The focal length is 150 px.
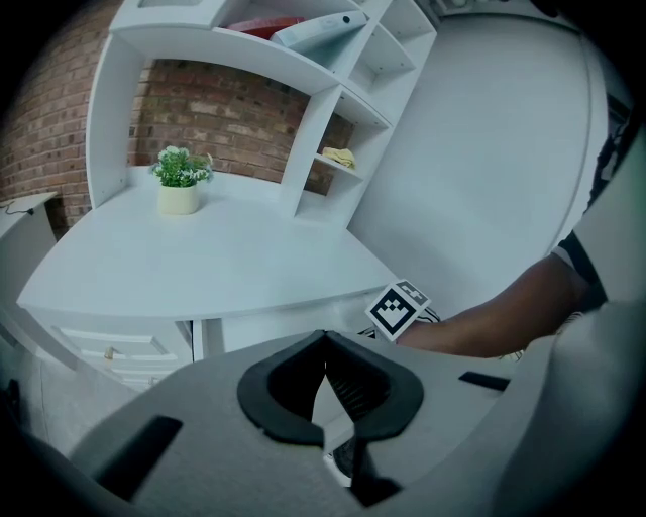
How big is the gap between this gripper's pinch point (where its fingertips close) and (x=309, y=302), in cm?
20.1

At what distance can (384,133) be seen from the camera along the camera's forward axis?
20.32 inches

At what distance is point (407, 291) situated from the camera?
21.8 centimetres

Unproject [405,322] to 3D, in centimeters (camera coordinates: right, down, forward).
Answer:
(11.7, 9.5, 19.3)

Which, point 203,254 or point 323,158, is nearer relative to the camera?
point 203,254

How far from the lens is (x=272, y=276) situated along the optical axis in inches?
12.22

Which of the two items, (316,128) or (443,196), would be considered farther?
(443,196)

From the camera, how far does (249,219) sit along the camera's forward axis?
457 mm

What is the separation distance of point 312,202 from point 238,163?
0.42 metres

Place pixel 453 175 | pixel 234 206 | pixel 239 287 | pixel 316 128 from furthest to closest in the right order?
pixel 453 175 → pixel 234 206 → pixel 316 128 → pixel 239 287

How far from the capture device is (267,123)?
0.54 meters

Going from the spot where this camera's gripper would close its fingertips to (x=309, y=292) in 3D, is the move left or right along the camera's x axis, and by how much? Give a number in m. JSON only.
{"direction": "left", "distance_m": 0.038}

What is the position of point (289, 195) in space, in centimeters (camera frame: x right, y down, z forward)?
(-13.7, -24.2, 57.7)

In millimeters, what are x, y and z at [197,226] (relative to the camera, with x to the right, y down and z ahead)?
(-330, -77, 329)

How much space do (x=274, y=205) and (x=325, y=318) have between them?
0.50m

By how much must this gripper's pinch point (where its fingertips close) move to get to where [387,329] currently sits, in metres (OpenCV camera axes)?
(0.086, 0.056, 0.094)

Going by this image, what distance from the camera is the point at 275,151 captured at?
0.64 meters

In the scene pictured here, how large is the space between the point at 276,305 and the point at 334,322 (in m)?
0.23

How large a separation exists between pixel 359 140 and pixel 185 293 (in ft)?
2.80

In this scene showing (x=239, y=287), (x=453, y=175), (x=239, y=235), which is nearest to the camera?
(x=239, y=287)

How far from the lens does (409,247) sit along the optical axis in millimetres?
799

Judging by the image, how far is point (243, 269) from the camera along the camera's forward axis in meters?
0.29

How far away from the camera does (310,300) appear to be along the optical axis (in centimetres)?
30.1

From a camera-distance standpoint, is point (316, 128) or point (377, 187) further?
point (377, 187)

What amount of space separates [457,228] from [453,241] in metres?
0.07

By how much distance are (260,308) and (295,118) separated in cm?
80.7

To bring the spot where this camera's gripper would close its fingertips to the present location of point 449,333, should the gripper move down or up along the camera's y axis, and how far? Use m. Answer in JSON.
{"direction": "down", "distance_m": 0.060}
